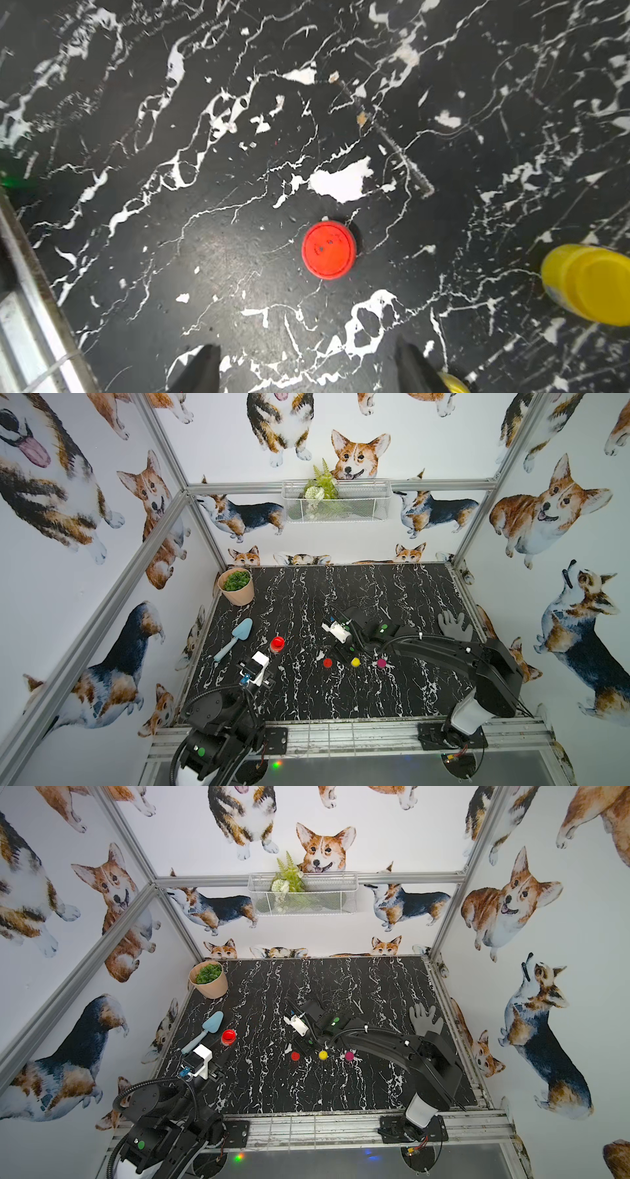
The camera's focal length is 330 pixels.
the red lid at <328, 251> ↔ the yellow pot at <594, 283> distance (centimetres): 13.0
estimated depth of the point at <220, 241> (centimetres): 23.2
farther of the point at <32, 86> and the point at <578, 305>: point at <32, 86>
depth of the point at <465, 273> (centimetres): 20.0
